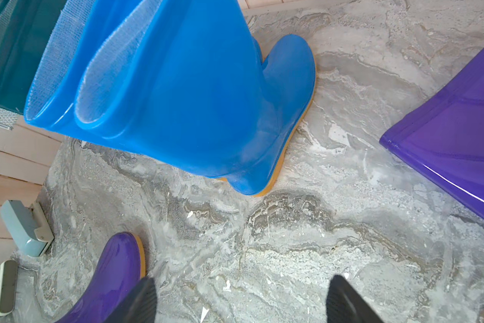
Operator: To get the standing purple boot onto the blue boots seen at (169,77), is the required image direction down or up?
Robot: up
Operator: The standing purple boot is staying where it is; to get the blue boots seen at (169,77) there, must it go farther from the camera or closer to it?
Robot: farther
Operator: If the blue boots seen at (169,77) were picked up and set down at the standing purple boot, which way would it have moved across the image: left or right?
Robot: left
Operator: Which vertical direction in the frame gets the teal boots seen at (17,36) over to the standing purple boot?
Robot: down
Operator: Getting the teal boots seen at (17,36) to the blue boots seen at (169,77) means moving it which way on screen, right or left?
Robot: right
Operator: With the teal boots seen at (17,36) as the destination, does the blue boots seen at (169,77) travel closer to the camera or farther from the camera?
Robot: farther
